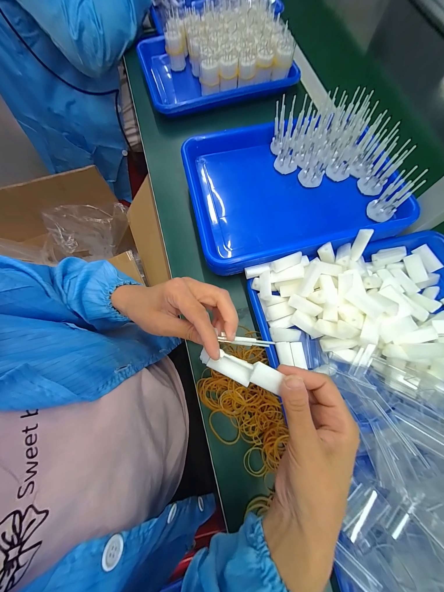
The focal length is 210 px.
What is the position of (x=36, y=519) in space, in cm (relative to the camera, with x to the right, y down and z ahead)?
(-13.3, 16.0, 15.2)

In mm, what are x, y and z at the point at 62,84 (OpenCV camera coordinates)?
(-491, -651, 656)

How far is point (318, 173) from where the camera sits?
349mm

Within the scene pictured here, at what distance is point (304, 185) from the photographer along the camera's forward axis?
1.187 feet

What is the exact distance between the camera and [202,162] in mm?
390

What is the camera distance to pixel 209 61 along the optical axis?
430mm

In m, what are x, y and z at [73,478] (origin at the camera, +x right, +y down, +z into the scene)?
(-0.125, 0.153, 0.179)

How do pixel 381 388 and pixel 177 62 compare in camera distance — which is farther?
pixel 177 62

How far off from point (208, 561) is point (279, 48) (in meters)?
0.803

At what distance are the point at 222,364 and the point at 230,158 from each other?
0.369 meters

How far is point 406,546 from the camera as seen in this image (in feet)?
0.672

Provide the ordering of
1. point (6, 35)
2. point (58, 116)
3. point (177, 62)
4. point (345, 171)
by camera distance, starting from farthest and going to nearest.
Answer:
point (58, 116)
point (6, 35)
point (177, 62)
point (345, 171)

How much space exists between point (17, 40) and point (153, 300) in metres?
0.905

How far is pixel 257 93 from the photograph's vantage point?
0.471 m

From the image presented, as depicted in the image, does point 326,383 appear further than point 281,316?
No

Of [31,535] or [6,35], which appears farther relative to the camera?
[6,35]

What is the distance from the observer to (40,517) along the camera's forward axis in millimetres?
154

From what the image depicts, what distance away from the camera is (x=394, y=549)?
205 millimetres

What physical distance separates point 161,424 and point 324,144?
53.0 cm

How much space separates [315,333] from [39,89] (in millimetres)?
1044

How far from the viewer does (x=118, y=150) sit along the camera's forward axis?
2.746ft

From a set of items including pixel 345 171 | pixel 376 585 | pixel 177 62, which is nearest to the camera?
pixel 376 585

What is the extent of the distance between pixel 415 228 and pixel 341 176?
0.472 ft
